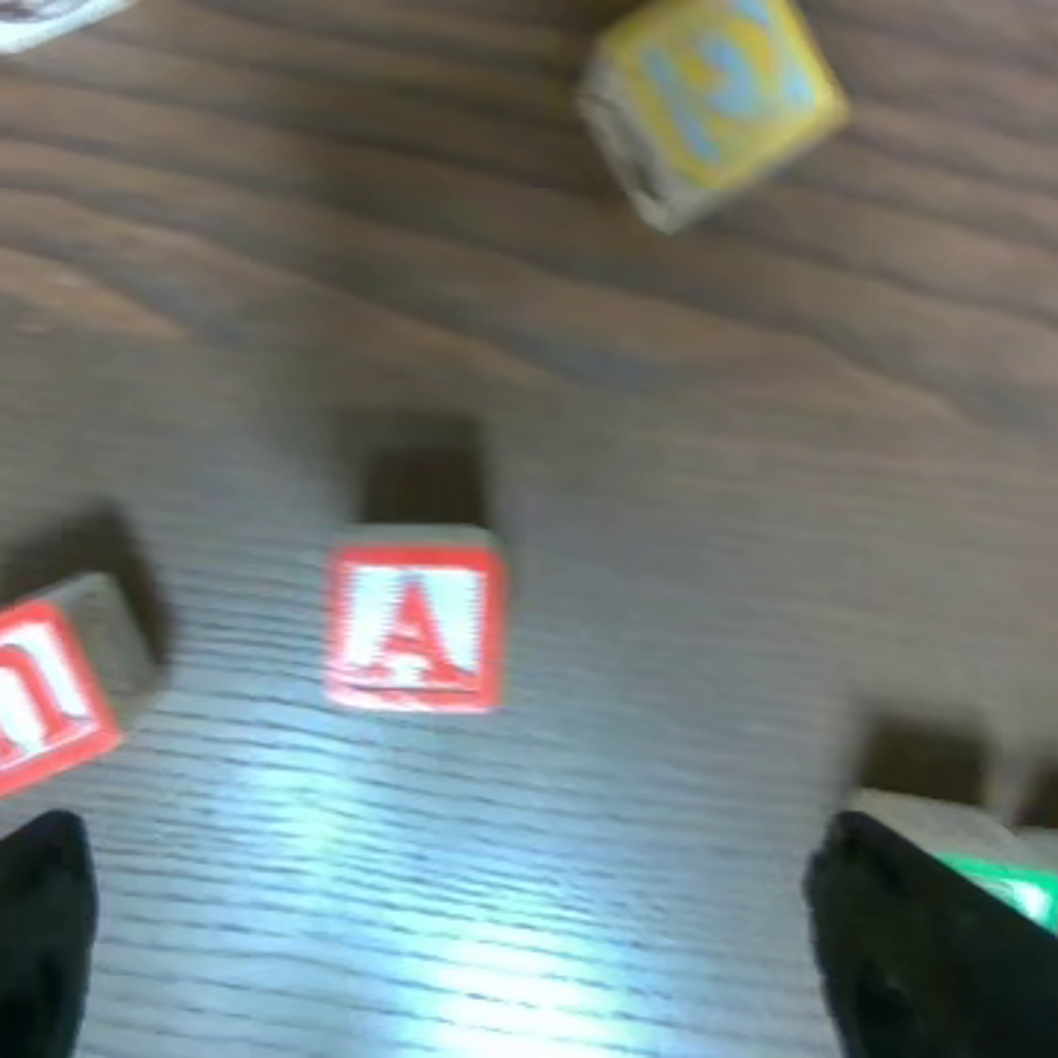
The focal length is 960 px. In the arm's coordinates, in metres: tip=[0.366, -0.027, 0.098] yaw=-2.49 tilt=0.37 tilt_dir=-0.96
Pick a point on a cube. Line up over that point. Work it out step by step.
Cube: at (415, 574)
Going straight down, the gripper lands at: (433, 680)
Offset right in the image ~ -0.003 m
Offset up in the image ~ 0.020 m
Image right, in the arm's axes = (cos(yaw), sin(yaw)) = (cos(-2.49), sin(-2.49)) = (-0.795, -0.606)
Image up, in the arm's axes = (-sin(yaw), cos(yaw)) = (0.606, -0.795)
Move = offset right * image right + offset up * image up = -0.003 * (-0.795, -0.606) + 0.020 * (0.606, -0.795) = (0.015, -0.014) m
New position = tip + move = (0.366, -0.027) + (0.015, -0.014) = (0.381, -0.041) m
Length of the move = sqrt(0.015**2 + (-0.014)**2) = 0.021 m
Lined up before the move (within 0.02 m)? 0.021 >= 0.02, so no
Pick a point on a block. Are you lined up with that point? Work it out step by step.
Block: at (30, 680)
Going straight down, the gripper lands at: (433, 680)
Offset right in the image ~ -0.073 m
Offset up in the image ~ -0.001 m
Image right, in the arm's axes = (cos(yaw), sin(yaw)) = (cos(-2.49), sin(-2.49)) = (-0.795, -0.606)
Image up, in the arm's axes = (-sin(yaw), cos(yaw)) = (0.606, -0.795)
Move = offset right * image right + offset up * image up = -0.073 * (-0.795, -0.606) + (-0.001) * (0.606, -0.795) = (0.057, 0.045) m
New position = tip + move = (0.366, -0.027) + (0.057, 0.045) = (0.423, 0.018) m
Length of the move = sqrt(0.057**2 + 0.045**2) = 0.073 m
Lined up (within 0.02 m)? 0.073 >= 0.02, so no
